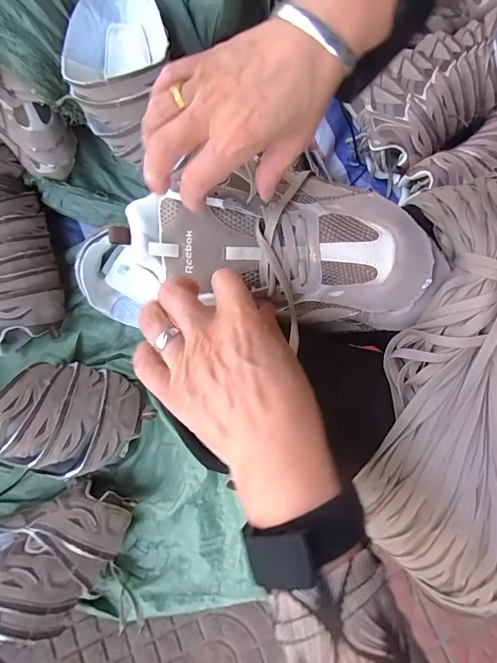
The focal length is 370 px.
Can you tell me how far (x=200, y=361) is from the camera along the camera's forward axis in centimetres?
23.0

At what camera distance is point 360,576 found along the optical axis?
0.633 ft

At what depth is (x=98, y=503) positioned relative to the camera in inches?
28.56

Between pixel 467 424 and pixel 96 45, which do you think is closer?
pixel 467 424

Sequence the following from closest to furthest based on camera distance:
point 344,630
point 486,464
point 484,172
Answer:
point 344,630 → point 486,464 → point 484,172

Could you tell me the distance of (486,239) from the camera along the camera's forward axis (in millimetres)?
271

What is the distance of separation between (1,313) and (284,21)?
0.73m

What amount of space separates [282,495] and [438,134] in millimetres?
752

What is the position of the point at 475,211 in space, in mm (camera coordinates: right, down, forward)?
(197, -106, 289)

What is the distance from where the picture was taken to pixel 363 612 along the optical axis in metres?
0.19

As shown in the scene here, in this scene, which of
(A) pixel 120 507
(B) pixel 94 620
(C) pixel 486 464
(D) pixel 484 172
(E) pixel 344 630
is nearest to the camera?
(E) pixel 344 630

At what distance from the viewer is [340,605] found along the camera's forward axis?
187 millimetres

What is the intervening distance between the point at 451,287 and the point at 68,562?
0.71 meters

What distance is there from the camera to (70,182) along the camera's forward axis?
84.4cm

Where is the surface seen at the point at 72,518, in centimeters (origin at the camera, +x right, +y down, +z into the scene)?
(-27.0, 27.8, 69.9)

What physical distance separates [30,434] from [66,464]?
9.0 centimetres

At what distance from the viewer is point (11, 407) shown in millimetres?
675

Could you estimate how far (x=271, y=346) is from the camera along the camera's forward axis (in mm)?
231

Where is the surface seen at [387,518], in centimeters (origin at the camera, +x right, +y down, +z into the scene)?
(11.0, 13.6, 30.8)

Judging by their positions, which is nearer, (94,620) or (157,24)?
(157,24)

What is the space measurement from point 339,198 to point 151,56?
0.55 meters

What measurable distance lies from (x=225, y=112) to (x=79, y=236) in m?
0.77

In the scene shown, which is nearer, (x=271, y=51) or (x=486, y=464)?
(x=271, y=51)
